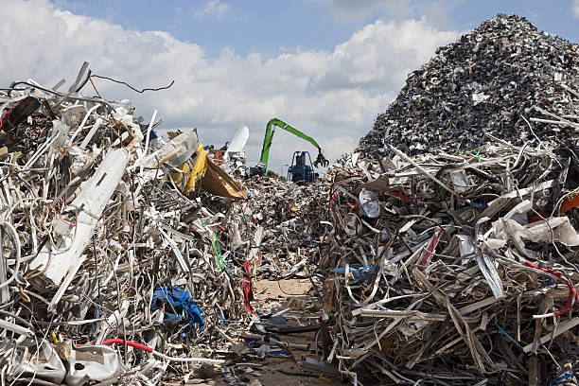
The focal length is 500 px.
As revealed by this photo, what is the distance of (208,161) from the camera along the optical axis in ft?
22.1

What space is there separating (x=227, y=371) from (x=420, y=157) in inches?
131

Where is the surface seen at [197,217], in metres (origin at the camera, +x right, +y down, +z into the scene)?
(-1.16, 0.30, 6.27)

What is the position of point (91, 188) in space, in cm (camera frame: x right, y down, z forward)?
(-170, -4, 427)

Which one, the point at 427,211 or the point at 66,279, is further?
the point at 427,211

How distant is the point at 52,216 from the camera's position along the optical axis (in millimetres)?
3908

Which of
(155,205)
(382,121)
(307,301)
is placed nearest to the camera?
(155,205)

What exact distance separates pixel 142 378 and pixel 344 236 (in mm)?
2431

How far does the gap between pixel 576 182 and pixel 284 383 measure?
11.8 feet

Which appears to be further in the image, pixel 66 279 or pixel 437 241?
pixel 437 241

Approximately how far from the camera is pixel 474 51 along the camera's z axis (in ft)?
59.8

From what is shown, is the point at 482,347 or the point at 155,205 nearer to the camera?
the point at 482,347

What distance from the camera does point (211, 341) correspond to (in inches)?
261

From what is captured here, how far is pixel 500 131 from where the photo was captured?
50.0 feet

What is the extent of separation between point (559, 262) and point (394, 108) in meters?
15.1

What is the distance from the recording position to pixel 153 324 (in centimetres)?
507

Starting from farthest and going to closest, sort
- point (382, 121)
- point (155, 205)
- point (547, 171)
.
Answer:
point (382, 121) → point (155, 205) → point (547, 171)

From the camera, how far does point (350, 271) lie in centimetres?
488

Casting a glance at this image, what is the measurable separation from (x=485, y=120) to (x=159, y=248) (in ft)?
44.1

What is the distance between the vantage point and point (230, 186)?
720 centimetres

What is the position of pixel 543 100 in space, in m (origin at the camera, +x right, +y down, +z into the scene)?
(7.64, -2.77, 14.96)

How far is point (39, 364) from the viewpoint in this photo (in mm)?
3545

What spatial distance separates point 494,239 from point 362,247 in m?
1.36
